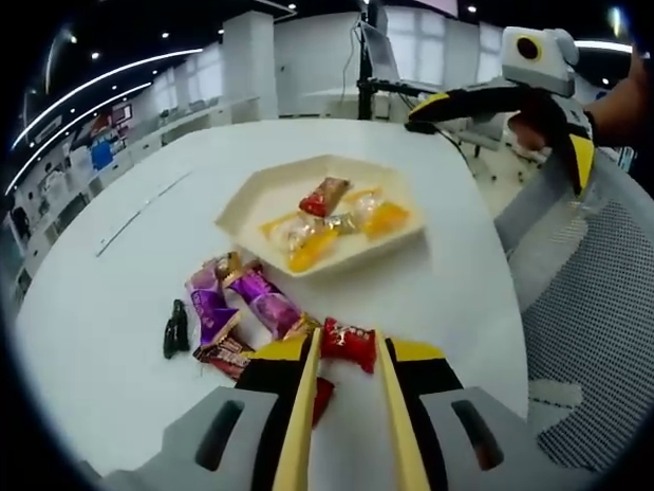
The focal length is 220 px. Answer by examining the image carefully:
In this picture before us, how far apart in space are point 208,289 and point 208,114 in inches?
118.81

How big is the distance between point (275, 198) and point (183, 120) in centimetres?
313.0

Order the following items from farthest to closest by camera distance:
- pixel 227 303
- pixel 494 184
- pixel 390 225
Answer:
pixel 494 184, pixel 390 225, pixel 227 303

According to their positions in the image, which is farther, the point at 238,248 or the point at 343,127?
the point at 343,127

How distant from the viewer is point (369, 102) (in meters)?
0.77

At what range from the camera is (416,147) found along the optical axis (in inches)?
17.06

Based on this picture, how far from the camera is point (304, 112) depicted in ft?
13.83

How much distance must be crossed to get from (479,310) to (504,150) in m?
4.51

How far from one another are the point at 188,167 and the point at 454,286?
0.58 metres

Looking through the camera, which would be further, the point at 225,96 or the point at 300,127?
the point at 225,96

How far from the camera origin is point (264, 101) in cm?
350.4

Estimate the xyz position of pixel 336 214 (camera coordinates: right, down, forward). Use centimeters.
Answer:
(1.0, -3.4, 24.5)

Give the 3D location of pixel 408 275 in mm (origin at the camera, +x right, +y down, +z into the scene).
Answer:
(69, 26, 181)

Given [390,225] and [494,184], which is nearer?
[390,225]

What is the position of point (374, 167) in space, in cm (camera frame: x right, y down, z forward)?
(6.1, -10.2, 27.6)

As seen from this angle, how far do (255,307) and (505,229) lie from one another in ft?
0.97

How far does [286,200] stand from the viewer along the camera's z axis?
276 millimetres

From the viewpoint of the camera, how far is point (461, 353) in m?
0.12

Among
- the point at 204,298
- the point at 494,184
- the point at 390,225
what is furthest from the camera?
the point at 494,184

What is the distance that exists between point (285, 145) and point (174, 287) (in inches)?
15.55

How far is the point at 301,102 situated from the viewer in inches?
159.28

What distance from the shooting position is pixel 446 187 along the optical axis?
0.29m

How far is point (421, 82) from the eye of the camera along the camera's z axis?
3.10 meters
